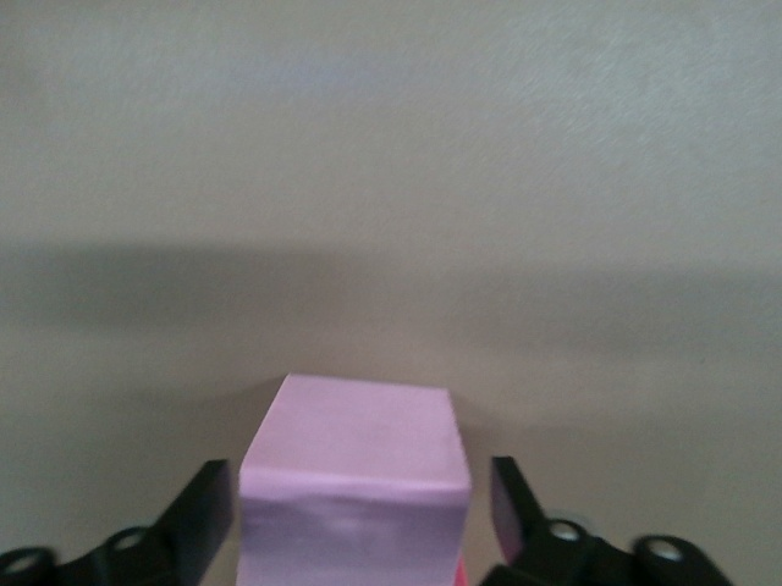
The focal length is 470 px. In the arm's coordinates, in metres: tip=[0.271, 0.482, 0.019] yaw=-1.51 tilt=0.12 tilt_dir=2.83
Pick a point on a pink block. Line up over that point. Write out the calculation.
Pink block: pixel (354, 490)
Where the gripper would land: (362, 466)
Offset right in the image ~ 0.002 m
Offset up in the image ~ 0.019 m (measured in the arm's xy plane; from this camera angle, the point appears below the landing spot)
Image right, in the arm's axes = (cos(yaw), sin(yaw)) = (cos(-1.51), sin(-1.51)) = (0.061, -0.998)
Image up, in the arm's axes = (-sin(yaw), cos(yaw)) = (0.998, 0.061)
Move = offset right * image right + offset up * image up = 0.002 * (0.061, -0.998) + 0.019 * (0.998, 0.061) = (0.019, -0.001) m
Target = tip + move = (0.271, 0.482) + (0.019, -0.001) = (0.290, 0.481) m
Distance to move = sqrt(0.019**2 + (-0.001)**2) = 0.019 m
Already lined up (within 0.02 m)? 0.019 < 0.02, so yes
